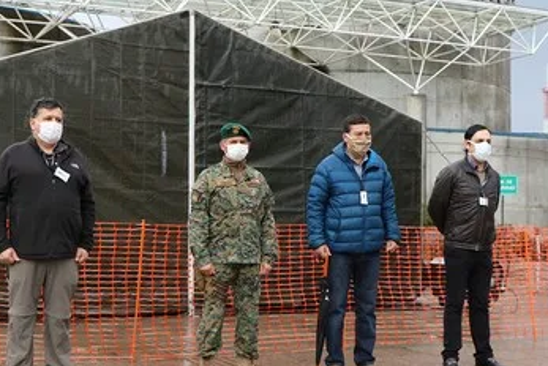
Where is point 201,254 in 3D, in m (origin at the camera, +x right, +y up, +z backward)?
(-0.52, -0.52, -6.67)

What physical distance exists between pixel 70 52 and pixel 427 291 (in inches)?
226

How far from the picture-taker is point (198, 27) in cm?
1197

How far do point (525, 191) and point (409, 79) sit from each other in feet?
21.4

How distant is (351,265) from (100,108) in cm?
519

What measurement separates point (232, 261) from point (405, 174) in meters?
6.98

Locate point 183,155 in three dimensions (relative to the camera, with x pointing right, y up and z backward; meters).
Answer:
(-1.15, 0.35, -11.86)

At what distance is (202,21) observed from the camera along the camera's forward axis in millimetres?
12000

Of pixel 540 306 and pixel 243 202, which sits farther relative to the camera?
pixel 540 306

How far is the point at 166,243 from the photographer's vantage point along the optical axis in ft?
37.6

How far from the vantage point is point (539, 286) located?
670 inches

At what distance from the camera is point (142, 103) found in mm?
11626

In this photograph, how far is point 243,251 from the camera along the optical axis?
672 cm

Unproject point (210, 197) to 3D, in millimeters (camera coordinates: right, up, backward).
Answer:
(-463, -110, -6786)

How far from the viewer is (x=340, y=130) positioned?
12807mm

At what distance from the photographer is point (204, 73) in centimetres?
1199

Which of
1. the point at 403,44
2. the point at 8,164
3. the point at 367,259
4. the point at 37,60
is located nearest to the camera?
the point at 8,164

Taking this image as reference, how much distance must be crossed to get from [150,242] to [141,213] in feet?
1.24

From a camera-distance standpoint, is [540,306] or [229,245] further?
[540,306]

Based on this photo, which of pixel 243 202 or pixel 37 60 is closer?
pixel 243 202

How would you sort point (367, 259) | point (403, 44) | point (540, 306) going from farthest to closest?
1. point (403, 44)
2. point (540, 306)
3. point (367, 259)

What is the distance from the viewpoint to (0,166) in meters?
6.14

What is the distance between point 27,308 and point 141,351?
96.0 inches
